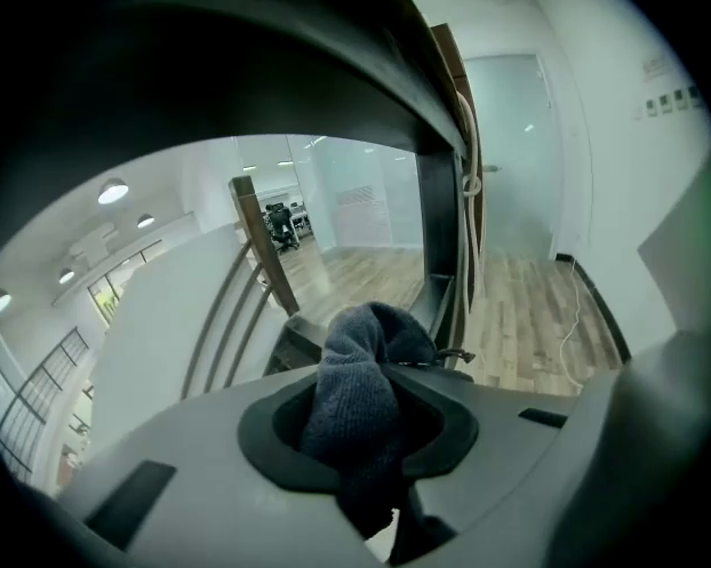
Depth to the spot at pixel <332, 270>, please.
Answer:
2.34 m
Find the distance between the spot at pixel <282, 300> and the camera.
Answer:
1.44 m
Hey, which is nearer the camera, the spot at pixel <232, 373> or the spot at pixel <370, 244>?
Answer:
the spot at pixel <232, 373>
